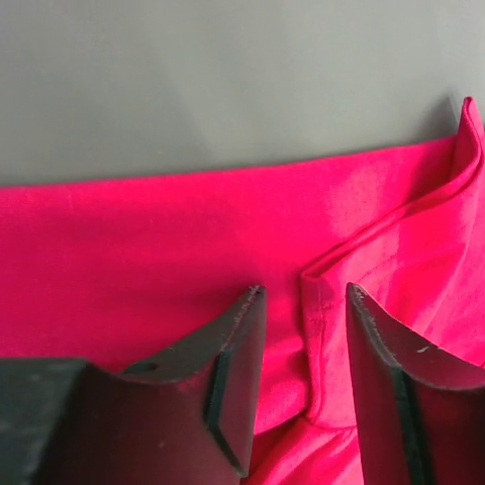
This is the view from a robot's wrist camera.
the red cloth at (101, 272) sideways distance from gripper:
2.2 in left
